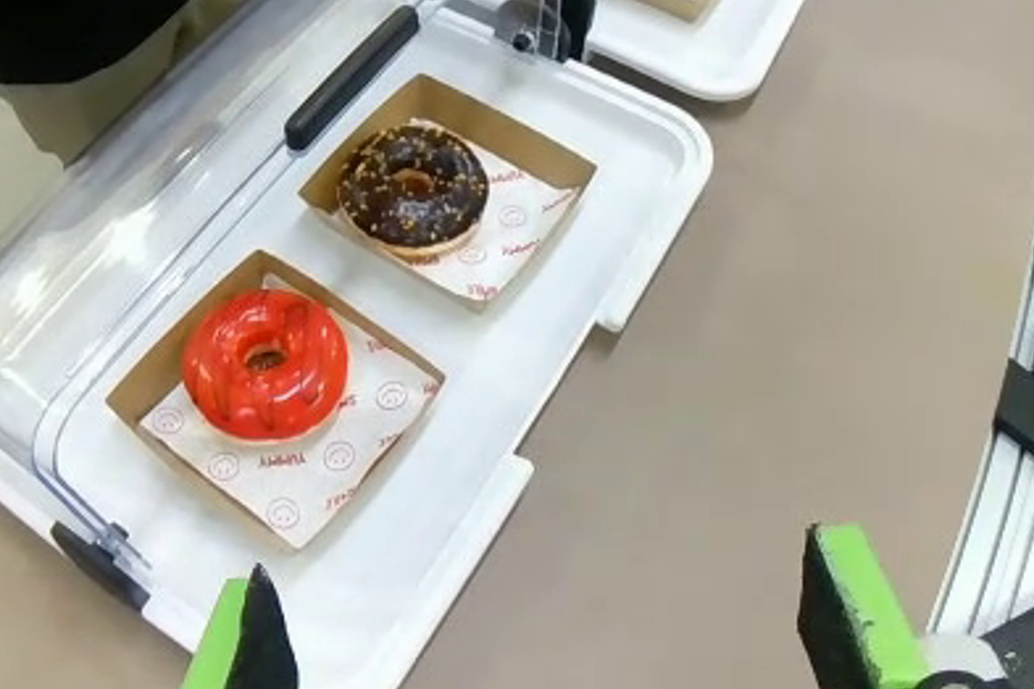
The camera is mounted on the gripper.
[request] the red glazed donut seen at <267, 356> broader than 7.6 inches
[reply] No
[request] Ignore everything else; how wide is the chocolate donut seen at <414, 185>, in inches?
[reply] 3.5 inches
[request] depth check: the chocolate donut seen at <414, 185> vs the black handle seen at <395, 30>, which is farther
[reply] The chocolate donut
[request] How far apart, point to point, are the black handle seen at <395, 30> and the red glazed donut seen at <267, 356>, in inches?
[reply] 7.8 inches
